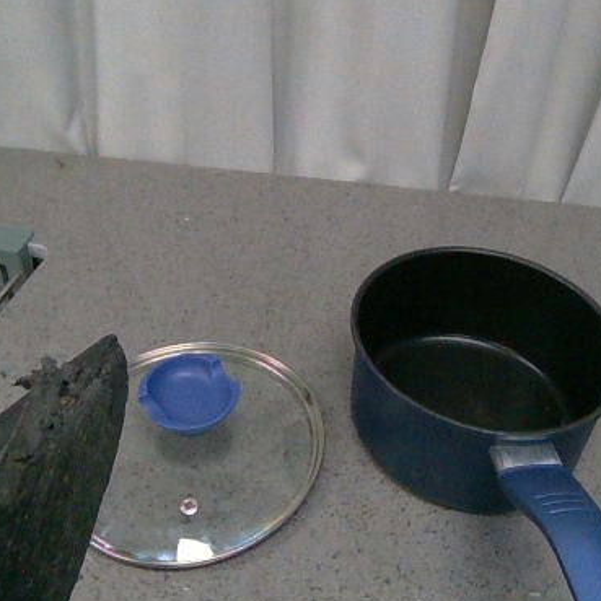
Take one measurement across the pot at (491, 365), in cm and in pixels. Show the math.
Physical size ≈ 13.0 cm
Edges: (371, 454), (591, 428)
Size in pixels = sqrt((591 - 371)^2 + (454 - 428)^2) = 222 px
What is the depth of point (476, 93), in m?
0.645
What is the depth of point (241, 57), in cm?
66.3
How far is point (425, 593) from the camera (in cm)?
34.8
